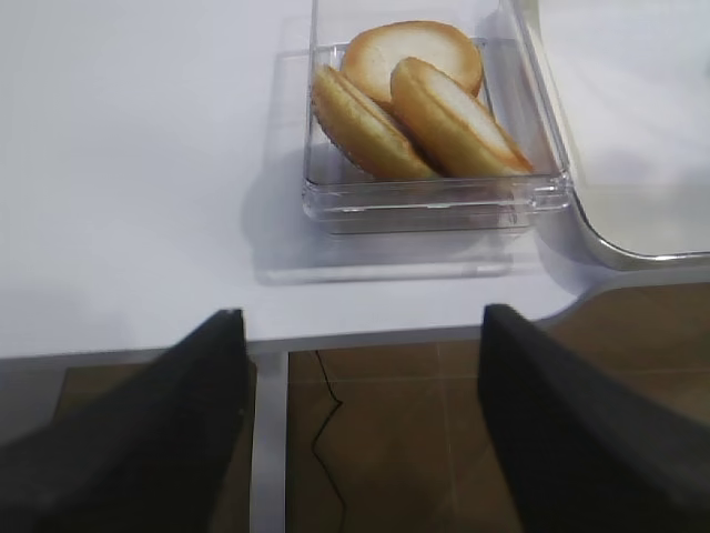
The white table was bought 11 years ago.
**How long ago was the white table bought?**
11 years ago

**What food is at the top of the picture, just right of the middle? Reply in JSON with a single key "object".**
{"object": "bun halves"}

**i need the depth for the bun halves seen at 411,100
Answer in a sentence.**
Its depth is about 28.7 cm.

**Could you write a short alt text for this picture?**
Pieces of bun sit in a clear plastic container on a white table, seen from above between two dark, blurry gripper fingers.

**i need the depth for the spot at 51,21
Answer in a sentence.**
I'd say 47.6 cm.

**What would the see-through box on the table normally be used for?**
It is normally used to hold or store things, such as food, while keeping them visible.

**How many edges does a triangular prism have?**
Nine edges

